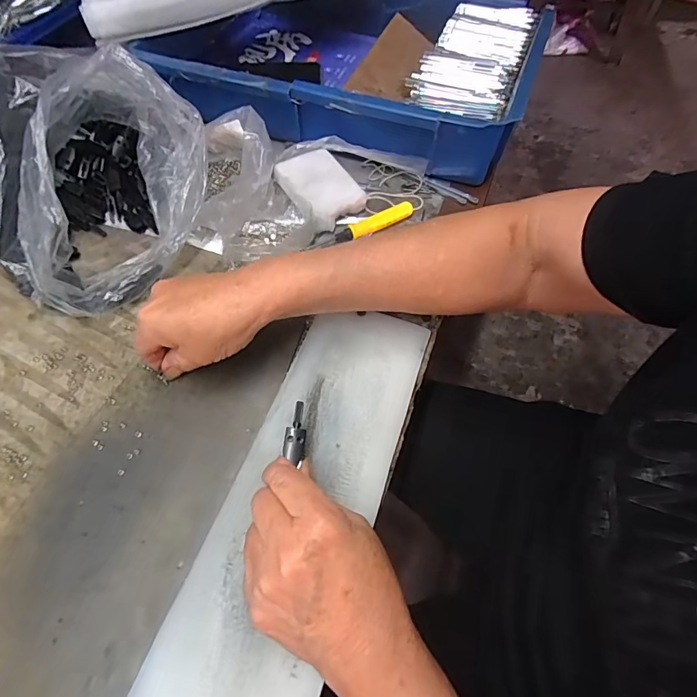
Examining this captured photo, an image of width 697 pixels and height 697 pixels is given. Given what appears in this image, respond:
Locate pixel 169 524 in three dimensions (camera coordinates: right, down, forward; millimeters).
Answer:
(-116, 112, 291)

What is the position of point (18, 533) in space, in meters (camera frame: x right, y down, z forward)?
(-0.210, 0.117, 0.284)

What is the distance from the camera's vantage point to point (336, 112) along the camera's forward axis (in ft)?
1.36

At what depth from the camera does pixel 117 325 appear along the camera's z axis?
1.197 ft

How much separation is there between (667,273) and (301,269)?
0.671 feet

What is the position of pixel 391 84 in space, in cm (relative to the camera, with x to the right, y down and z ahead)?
(5.0, -31.0, 50.0)

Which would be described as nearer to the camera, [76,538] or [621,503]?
[621,503]

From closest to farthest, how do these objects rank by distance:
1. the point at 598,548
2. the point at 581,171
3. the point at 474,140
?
the point at 598,548, the point at 474,140, the point at 581,171

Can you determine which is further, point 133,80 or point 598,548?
point 133,80

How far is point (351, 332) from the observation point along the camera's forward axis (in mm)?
351

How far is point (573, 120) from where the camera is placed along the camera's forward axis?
1.48m

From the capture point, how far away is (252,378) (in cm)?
34.4

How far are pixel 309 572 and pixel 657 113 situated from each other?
190.3 cm

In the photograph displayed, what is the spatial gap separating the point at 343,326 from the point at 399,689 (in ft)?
0.73

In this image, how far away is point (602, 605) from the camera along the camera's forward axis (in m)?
0.23

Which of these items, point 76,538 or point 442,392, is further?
point 442,392

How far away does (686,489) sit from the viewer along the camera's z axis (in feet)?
0.73

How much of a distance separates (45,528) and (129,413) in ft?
0.28

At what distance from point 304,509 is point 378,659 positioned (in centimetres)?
7.5

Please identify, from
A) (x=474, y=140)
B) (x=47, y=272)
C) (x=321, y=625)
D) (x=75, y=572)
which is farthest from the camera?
(x=474, y=140)

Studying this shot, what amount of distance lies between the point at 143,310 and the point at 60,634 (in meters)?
0.19

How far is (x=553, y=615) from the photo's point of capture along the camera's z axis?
0.900ft

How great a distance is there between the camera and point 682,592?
211mm
